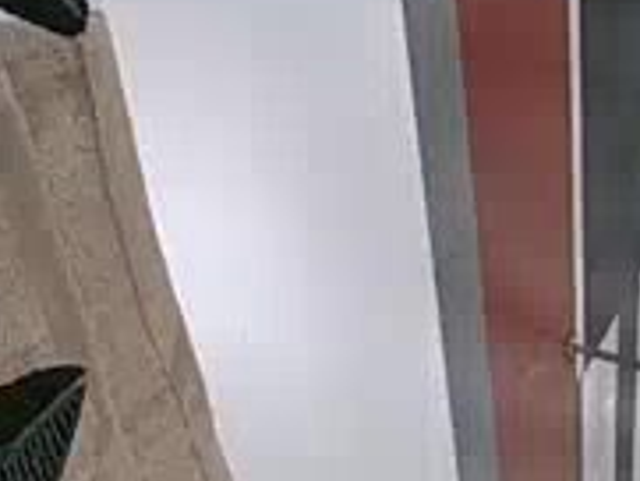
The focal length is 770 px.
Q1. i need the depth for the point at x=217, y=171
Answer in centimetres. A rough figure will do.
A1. Approximately 32 centimetres.

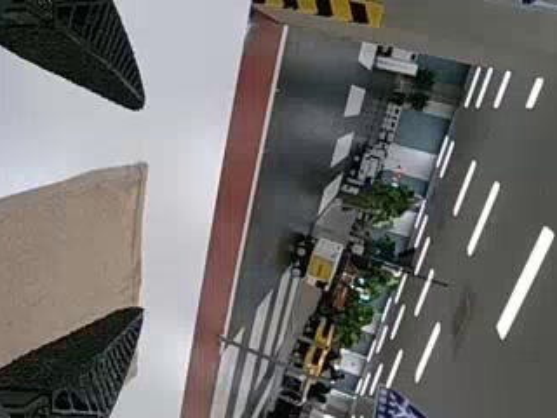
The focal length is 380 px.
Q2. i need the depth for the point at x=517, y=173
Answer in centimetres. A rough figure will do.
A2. Approximately 508 centimetres.

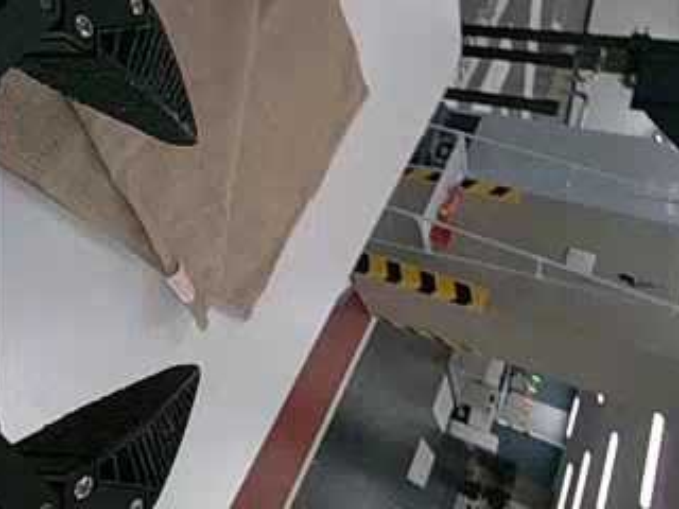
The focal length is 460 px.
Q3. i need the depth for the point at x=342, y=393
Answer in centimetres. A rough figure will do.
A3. Approximately 326 centimetres.

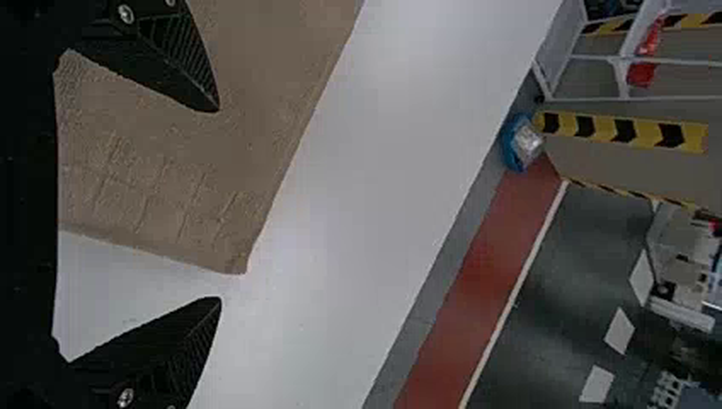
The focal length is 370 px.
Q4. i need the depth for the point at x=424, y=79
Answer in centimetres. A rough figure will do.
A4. Approximately 41 centimetres.

